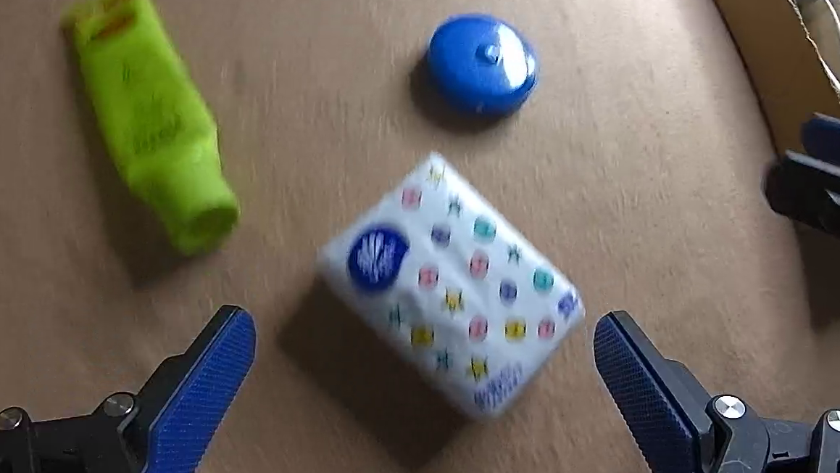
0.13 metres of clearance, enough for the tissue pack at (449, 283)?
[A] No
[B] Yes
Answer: B
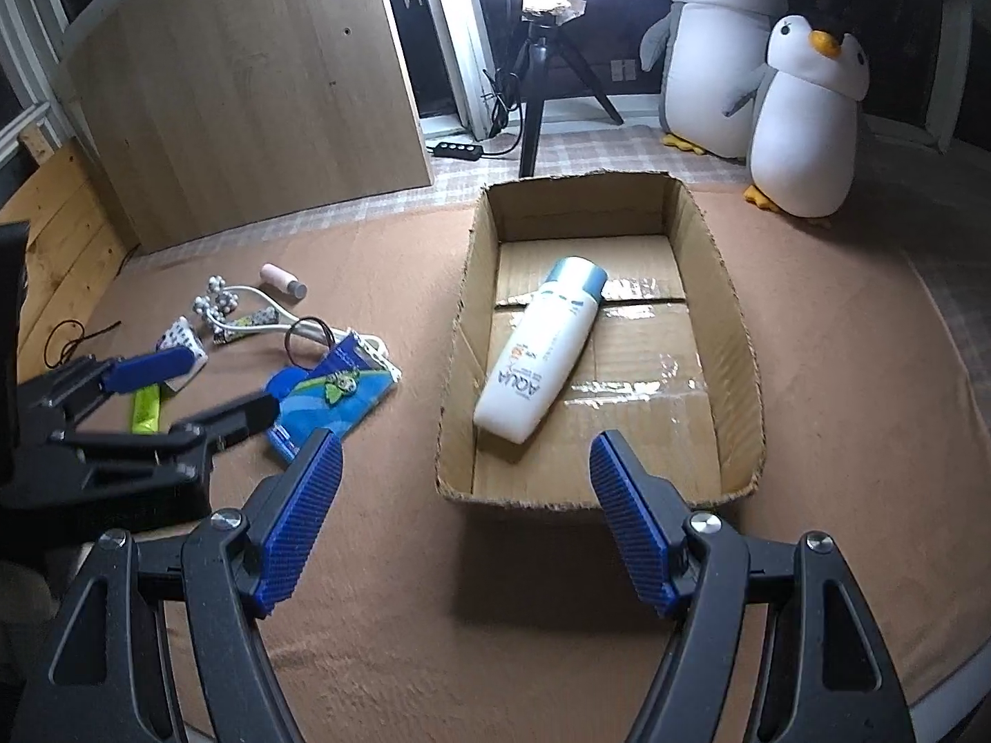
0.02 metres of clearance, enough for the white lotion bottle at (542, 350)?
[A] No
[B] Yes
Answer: A
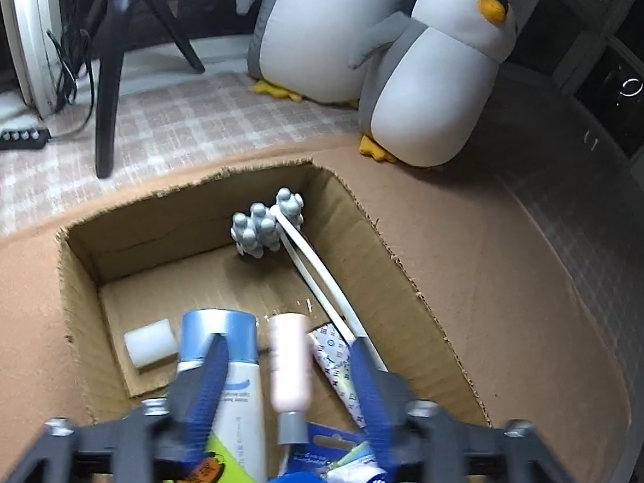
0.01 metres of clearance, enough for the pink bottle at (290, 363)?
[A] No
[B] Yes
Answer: A
